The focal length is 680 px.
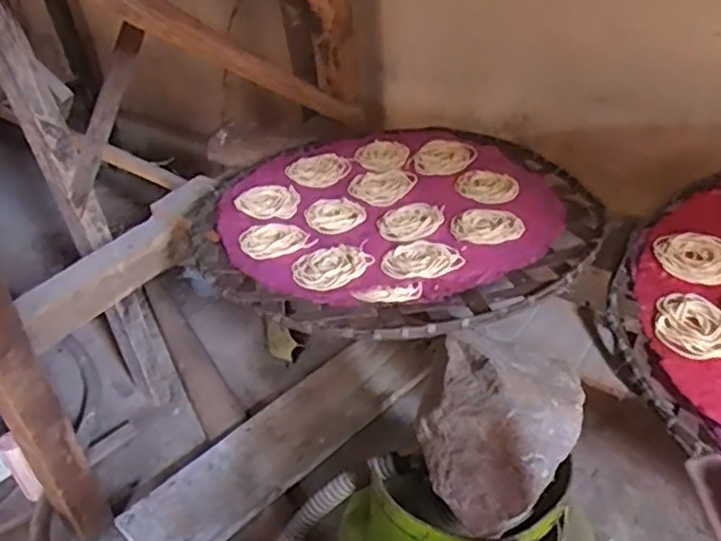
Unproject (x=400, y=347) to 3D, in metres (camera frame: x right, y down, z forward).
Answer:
(0.067, 0.128, 1.122)

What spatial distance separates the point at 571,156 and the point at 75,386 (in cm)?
91.3

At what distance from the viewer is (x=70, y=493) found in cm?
81.6

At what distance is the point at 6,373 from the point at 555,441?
537 millimetres

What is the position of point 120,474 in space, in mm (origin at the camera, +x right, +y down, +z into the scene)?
(-356, 303, 1008)

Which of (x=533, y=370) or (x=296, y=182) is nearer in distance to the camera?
(x=533, y=370)

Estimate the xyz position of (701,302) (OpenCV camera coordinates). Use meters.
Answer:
(0.303, 0.029, 0.602)

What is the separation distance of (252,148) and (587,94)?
0.483 meters

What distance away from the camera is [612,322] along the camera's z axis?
2.001ft

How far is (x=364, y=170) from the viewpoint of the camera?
2.653 ft

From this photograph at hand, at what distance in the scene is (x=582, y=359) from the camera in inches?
23.68

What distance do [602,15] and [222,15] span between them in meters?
0.838

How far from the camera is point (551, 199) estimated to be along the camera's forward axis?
728mm

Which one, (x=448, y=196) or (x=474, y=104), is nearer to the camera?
(x=448, y=196)

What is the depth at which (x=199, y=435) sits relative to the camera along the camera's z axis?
1064mm

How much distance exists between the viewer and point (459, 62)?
1.074 meters

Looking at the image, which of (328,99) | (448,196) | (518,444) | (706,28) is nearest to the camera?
(518,444)

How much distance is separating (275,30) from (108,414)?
830mm

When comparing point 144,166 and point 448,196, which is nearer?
point 448,196

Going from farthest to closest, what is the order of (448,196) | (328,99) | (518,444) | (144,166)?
(144,166), (328,99), (448,196), (518,444)

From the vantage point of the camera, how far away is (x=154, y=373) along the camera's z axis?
1019 mm

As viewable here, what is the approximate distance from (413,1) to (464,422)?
2.609 ft

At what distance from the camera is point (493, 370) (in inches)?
19.99
